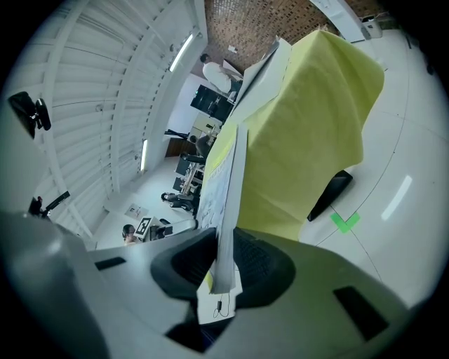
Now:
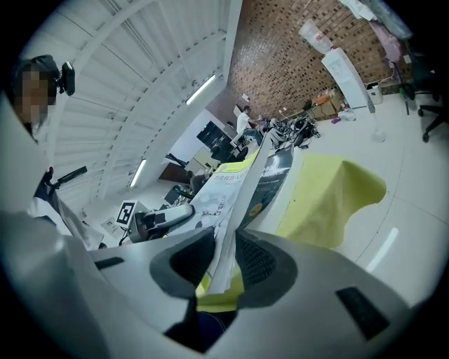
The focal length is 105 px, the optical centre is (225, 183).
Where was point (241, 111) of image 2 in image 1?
[231, 64]
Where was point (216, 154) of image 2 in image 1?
[215, 112]
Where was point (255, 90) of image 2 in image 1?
[241, 38]
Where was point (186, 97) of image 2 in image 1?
[168, 64]
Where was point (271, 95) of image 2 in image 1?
[259, 41]
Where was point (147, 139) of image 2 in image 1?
[142, 119]
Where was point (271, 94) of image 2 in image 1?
[260, 39]
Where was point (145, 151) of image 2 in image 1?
[144, 132]
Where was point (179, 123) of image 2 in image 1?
[168, 94]
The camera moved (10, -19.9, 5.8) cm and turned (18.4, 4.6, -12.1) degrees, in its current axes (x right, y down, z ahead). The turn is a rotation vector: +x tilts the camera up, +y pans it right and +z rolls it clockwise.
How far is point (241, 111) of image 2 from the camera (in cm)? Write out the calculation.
Same point in image 1: (231, 64)
Lens distortion: too large to triangulate
Estimated depth ≈ 432.2 cm
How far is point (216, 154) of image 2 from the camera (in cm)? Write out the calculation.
Same point in image 1: (215, 112)
Lens distortion: too large to triangulate
Estimated depth ≈ 284.0 cm
